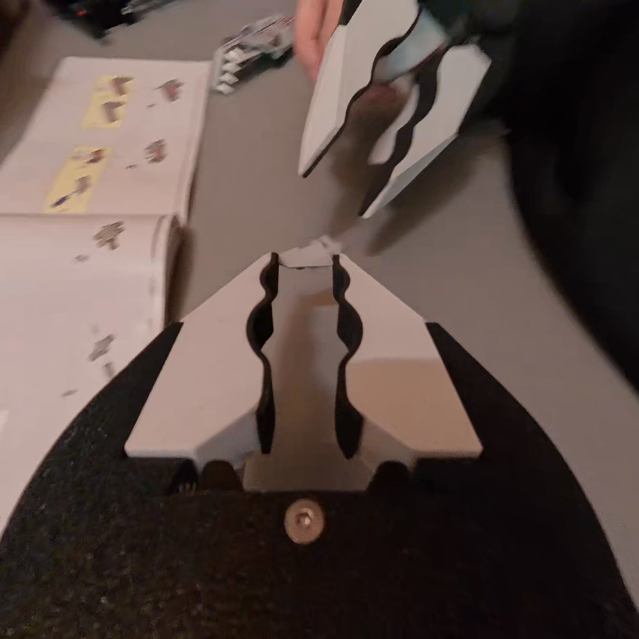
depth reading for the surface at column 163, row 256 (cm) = 17.4
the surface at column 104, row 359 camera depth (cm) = 16.8
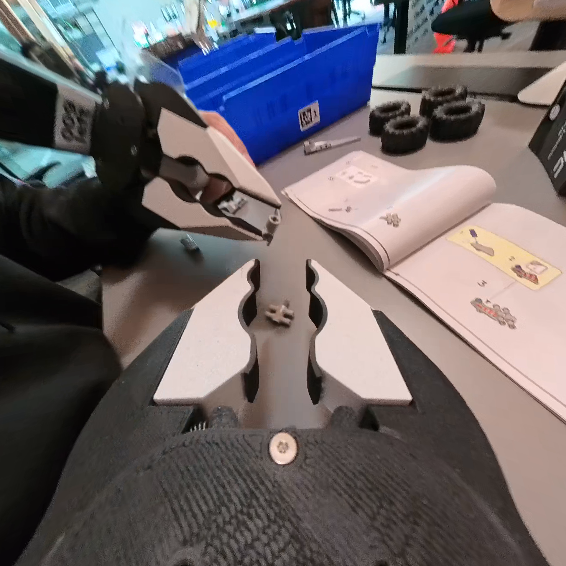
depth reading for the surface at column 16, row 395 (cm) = 14.9
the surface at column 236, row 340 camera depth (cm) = 8.0
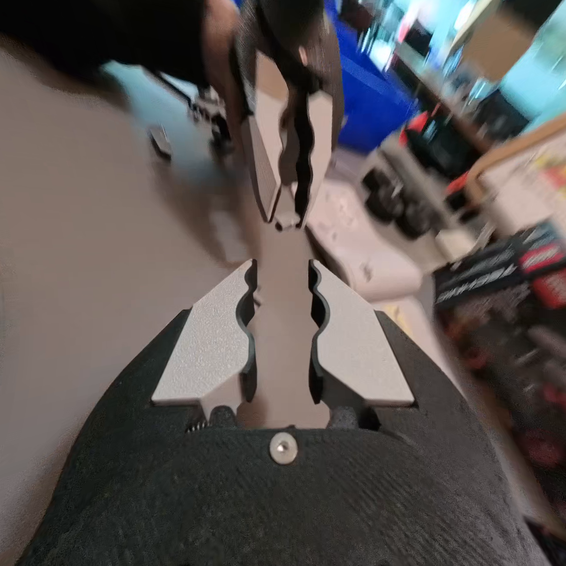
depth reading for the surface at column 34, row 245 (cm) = 14.1
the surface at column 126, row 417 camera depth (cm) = 5.8
